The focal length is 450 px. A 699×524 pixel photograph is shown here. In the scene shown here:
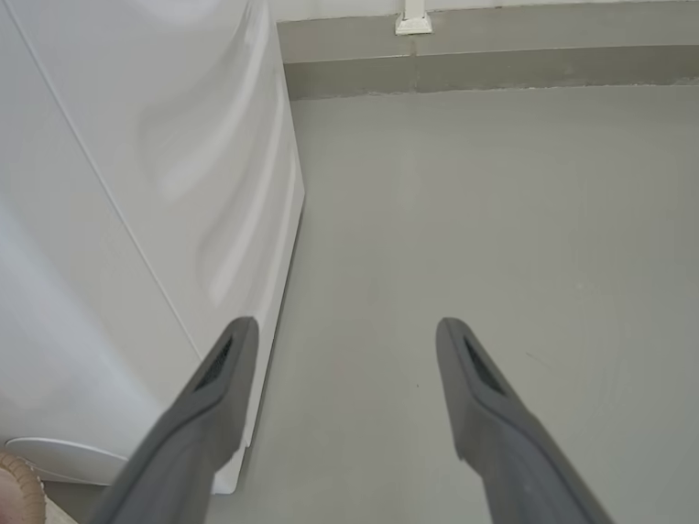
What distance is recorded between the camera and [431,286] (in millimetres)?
537

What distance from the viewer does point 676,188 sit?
0.621 meters

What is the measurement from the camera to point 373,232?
0.610 m

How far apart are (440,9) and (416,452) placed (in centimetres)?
94.1

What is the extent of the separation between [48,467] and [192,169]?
0.269 m

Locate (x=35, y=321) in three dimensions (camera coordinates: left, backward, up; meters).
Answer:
(0.136, -0.187, -0.026)

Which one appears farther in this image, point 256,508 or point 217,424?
point 256,508

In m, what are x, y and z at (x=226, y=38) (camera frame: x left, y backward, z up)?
(0.097, -0.346, 0.174)

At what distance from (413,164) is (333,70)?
10.89 inches

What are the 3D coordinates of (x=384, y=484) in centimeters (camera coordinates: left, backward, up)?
(-2.9, -38.9, -19.1)

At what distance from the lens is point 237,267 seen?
14.70 inches

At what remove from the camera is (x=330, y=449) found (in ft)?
1.354

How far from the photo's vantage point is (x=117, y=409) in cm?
25.1

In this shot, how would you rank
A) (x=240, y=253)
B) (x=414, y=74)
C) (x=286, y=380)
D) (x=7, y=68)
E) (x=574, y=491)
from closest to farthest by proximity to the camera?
(x=574, y=491) < (x=7, y=68) < (x=240, y=253) < (x=286, y=380) < (x=414, y=74)

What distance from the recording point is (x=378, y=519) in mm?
370

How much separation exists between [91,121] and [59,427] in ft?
0.667

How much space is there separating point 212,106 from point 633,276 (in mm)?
485

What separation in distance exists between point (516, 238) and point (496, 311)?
0.123 m

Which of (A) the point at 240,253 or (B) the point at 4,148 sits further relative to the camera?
(A) the point at 240,253

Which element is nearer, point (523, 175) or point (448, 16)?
point (523, 175)

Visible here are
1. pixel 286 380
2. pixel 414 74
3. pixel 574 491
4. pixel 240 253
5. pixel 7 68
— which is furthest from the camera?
pixel 414 74

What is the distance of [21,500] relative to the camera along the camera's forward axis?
281 millimetres

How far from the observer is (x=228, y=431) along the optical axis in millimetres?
77
